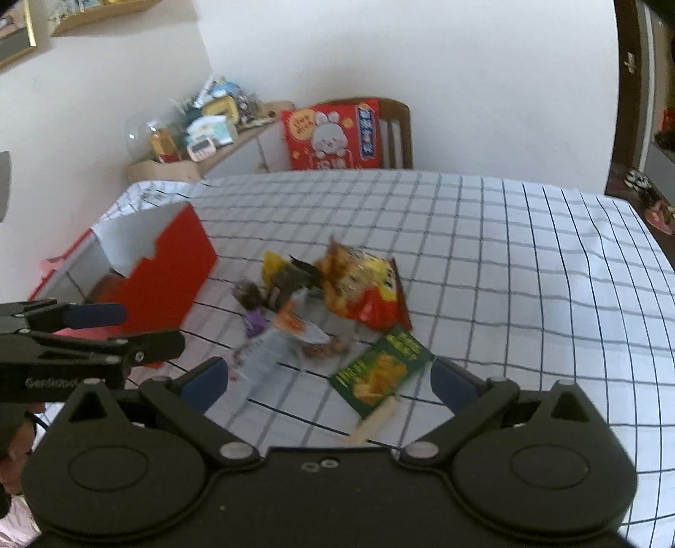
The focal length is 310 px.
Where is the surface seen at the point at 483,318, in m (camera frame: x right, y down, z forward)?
(0.156, 0.033, 0.295)

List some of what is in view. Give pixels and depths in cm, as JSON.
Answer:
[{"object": "green packet", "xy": [380, 371], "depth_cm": 26.6}, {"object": "red-yellow chip bag", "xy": [359, 287], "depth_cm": 28.9}]

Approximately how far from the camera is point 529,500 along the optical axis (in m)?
0.04

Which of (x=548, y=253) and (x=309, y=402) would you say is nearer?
(x=309, y=402)

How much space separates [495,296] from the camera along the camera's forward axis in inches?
12.18

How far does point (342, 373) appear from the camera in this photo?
277 mm

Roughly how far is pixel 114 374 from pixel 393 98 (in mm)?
1174

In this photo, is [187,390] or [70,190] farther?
[70,190]

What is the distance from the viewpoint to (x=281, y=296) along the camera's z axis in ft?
1.10

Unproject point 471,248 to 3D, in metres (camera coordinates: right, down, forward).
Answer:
(0.178, -0.050, 0.372)

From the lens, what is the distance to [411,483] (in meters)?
0.05

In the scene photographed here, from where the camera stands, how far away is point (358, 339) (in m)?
0.31

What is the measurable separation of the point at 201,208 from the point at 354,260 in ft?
1.58

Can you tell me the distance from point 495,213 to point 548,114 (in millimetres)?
804

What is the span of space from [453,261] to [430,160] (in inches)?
35.51

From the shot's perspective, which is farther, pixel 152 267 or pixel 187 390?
pixel 152 267

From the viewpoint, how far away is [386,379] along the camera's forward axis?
0.26 meters

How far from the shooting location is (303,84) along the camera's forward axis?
1.04 meters
